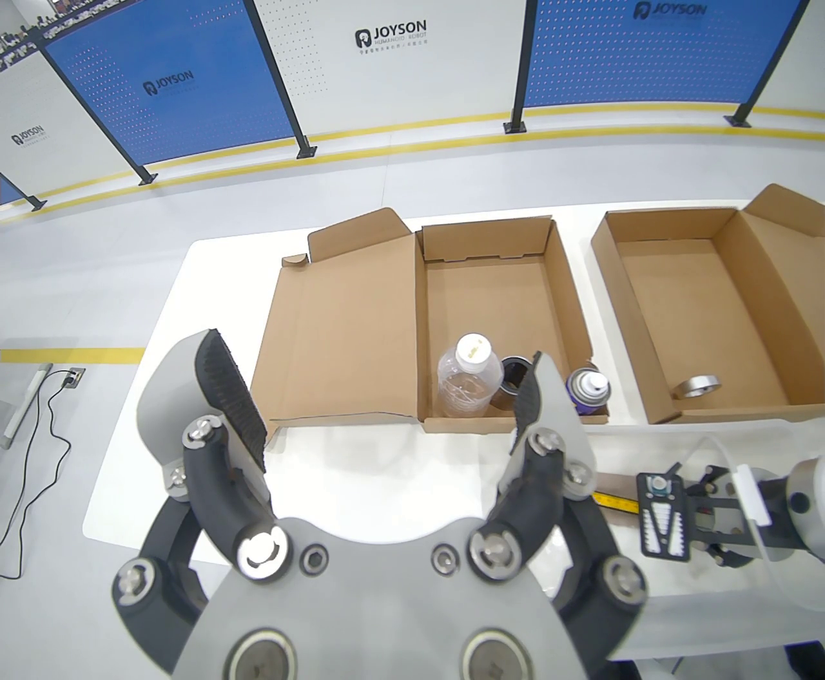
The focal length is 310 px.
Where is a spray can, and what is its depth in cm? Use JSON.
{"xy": [588, 388], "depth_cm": 31.5}
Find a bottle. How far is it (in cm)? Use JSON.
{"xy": [471, 374], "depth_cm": 28.9}
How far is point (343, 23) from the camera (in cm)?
160.4
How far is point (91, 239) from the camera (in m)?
2.18
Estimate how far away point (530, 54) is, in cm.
165.4
